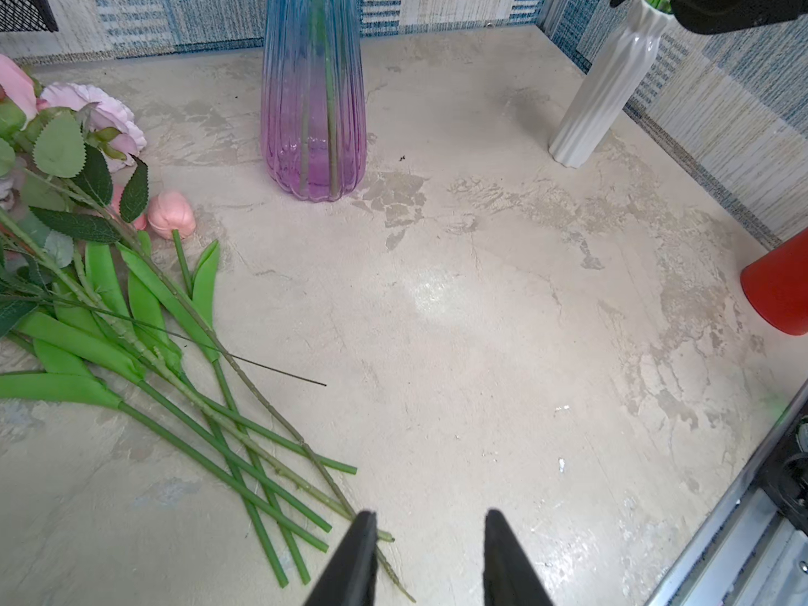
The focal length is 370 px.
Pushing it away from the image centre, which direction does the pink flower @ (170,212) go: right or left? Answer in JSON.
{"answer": "left"}

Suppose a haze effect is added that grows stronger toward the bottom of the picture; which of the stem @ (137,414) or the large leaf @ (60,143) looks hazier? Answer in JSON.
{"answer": "the stem"}

